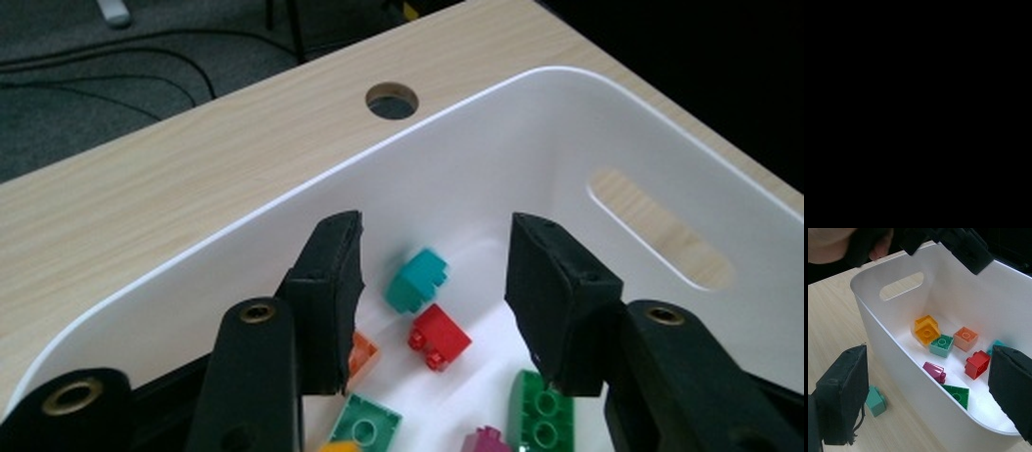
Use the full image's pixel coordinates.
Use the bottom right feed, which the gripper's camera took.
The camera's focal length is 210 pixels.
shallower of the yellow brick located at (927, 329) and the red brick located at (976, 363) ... red brick
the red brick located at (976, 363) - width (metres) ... 0.043
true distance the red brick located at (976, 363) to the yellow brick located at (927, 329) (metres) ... 0.108
